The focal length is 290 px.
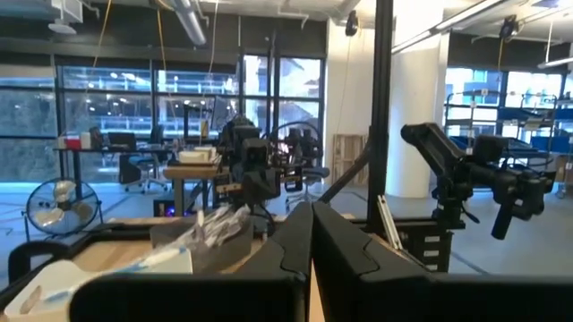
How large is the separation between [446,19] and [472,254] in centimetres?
286.3

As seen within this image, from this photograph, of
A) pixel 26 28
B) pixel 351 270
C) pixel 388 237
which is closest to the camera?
pixel 351 270

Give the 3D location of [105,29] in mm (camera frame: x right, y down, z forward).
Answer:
(-2584, -1890, 4043)

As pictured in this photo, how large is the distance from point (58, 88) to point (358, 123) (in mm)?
4436

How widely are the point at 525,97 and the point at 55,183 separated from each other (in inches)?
263.18

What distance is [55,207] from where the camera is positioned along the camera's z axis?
2.852 m

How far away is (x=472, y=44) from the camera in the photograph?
462.9 cm

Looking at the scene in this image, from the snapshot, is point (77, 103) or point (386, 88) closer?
point (386, 88)

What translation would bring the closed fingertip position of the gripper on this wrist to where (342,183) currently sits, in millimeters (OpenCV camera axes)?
(135, 35, 671)

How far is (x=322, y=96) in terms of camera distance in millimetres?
4519

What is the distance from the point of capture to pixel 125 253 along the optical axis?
64.0 cm

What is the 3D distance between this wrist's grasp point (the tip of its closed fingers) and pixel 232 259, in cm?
54.6

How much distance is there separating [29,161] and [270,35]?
12.972 feet

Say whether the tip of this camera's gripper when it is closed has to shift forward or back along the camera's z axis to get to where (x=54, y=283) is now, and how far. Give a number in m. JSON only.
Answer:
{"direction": "forward", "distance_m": 0.290}

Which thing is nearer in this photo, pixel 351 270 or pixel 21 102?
pixel 351 270

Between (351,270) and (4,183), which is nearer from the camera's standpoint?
(351,270)

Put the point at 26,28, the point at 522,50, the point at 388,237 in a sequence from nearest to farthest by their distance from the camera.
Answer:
the point at 388,237
the point at 26,28
the point at 522,50

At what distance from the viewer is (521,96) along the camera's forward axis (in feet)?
15.479

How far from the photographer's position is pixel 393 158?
14.409 ft

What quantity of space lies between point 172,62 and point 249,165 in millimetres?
4189

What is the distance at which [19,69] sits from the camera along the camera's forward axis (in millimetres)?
4023

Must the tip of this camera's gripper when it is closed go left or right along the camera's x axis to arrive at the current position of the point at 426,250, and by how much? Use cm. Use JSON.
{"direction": "right", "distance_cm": 38.6}

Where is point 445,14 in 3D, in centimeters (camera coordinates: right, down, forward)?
(207.7, -197.3, 379.3)

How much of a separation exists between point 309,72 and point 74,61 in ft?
11.074

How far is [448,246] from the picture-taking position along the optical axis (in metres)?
0.832

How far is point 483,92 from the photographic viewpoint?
15.403ft

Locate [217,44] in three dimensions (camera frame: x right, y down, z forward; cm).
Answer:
(-104.5, -175.4, 423.4)
